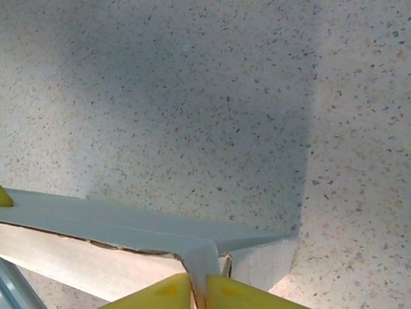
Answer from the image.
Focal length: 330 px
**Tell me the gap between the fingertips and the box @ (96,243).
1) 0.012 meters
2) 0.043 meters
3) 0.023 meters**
2

